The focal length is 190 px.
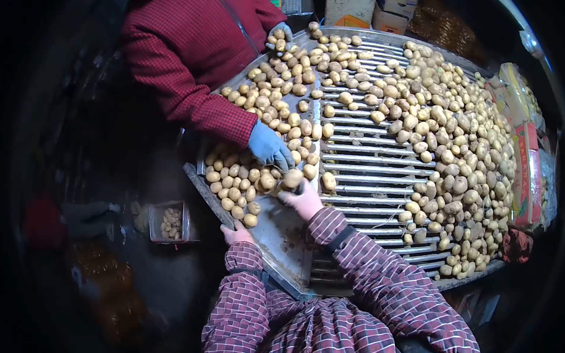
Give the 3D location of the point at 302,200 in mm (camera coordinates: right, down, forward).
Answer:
(46, 55, 424)

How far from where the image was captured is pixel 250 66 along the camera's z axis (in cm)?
61.6

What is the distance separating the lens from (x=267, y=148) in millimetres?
472

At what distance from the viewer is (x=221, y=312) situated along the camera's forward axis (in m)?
0.275

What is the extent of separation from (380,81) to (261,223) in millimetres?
616

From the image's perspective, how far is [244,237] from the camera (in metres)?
0.459

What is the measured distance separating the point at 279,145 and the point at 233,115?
0.467 feet

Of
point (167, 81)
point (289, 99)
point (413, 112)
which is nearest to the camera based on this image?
point (167, 81)

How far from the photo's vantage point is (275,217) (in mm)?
537

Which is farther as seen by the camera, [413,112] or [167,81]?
[413,112]

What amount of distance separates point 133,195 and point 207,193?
1.305m

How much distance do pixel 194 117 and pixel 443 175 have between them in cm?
73.8

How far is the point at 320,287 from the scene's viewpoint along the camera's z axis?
45.5 centimetres

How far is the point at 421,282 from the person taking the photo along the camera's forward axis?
0.679 feet

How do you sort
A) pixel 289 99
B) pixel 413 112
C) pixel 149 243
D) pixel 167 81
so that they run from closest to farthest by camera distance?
pixel 167 81 → pixel 413 112 → pixel 289 99 → pixel 149 243

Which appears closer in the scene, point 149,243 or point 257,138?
point 257,138

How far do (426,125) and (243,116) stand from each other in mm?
563

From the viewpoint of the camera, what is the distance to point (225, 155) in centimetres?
58.2

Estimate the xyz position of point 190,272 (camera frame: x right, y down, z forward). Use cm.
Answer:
(-85.5, 88.2, 139.5)

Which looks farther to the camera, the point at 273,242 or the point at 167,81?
the point at 273,242

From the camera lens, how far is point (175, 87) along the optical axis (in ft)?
1.188

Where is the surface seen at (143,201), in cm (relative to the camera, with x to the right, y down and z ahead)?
(-123.2, 22.6, 129.8)

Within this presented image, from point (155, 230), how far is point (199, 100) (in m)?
0.791
